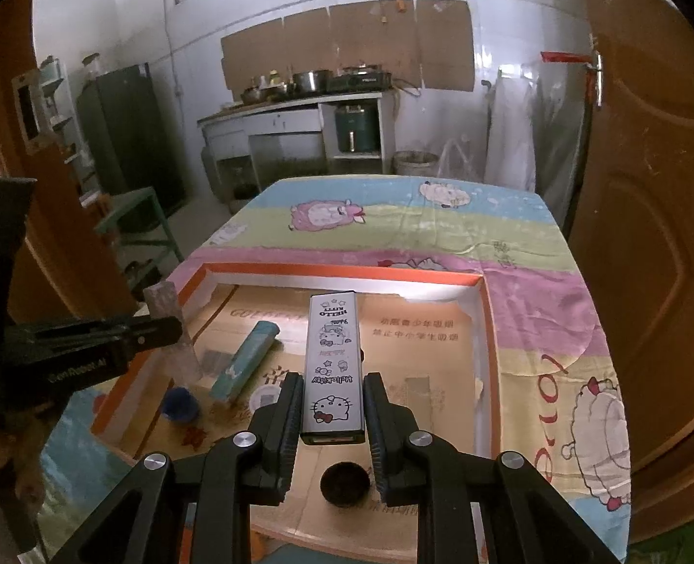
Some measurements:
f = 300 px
(1) Does the spot at pixel (x=490, y=81) lie farther from the camera than the spot at pixel (x=157, y=397)?
Solution: yes
(2) Please report the distance between the lens and the spot at pixel (x=184, y=168). Give it in feet.
Solution: The z-distance from the camera to the spot at pixel (x=184, y=168) is 8 feet.
(3) What's the depth to the spot at pixel (x=154, y=168) (feet)?
Solution: Seen from the camera, the spot at pixel (x=154, y=168) lies at a depth of 7 feet.
(4) Looking at this photo, is the spot at pixel (x=305, y=302) or the spot at pixel (x=143, y=185) farther from where the picture was taken?
Solution: Between the spot at pixel (x=143, y=185) and the spot at pixel (x=305, y=302), the one that lies farther from the camera is the spot at pixel (x=143, y=185).
(5) How far from the camera would you say the spot at pixel (x=334, y=256) is (feet)?
Solution: The spot at pixel (x=334, y=256) lies at roughly 1 foot from the camera.
(6) Quick check: how far is the spot at pixel (x=143, y=185) from the spot at pixel (x=157, y=397) (feet)?
Solution: The distance separating the spot at pixel (x=143, y=185) and the spot at pixel (x=157, y=397) is roughly 9 feet.
